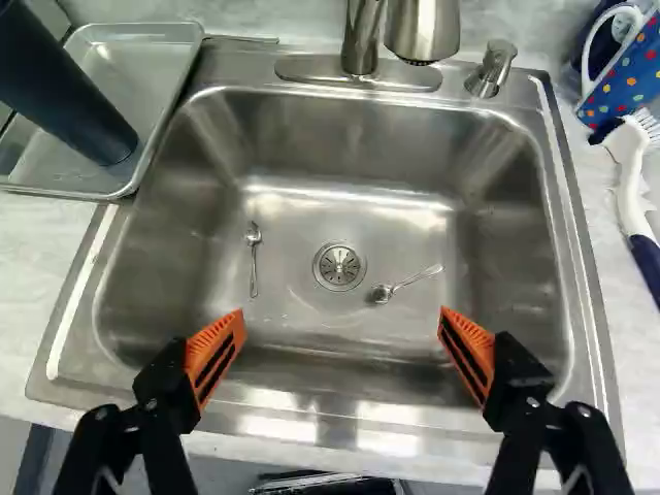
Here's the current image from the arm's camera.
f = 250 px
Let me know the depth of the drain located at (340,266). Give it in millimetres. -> About 510mm from the camera.
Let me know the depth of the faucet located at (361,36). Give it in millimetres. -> About 309mm from the camera.
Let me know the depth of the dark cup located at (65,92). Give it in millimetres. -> About 242mm from the camera.
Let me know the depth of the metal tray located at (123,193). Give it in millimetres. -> About 288mm from the camera.
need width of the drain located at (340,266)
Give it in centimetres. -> My estimate is 10.7cm.
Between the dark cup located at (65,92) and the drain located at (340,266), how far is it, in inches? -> Best guess: 17.1in.
